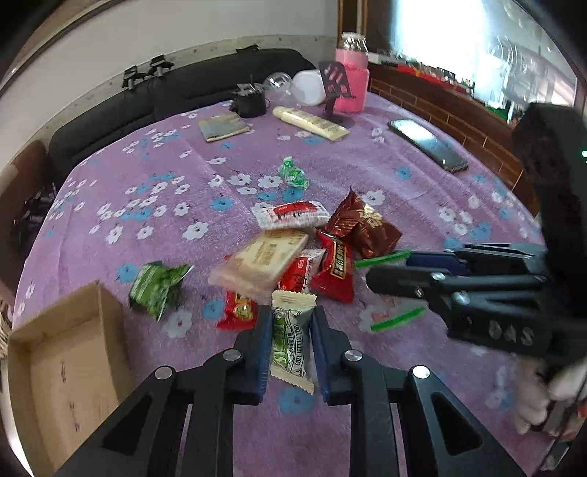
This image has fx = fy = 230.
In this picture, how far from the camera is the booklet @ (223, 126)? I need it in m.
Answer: It's 0.358m away.
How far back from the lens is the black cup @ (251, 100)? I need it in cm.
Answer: 36.4cm or so.
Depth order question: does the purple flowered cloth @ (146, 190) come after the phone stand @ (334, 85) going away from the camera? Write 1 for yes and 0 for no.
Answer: 0
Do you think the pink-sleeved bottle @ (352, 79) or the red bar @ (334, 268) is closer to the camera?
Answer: That's the red bar.
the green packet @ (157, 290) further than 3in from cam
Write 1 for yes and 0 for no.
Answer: 1
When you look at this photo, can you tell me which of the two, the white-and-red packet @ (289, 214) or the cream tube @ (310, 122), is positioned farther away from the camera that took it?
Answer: It would be the cream tube.
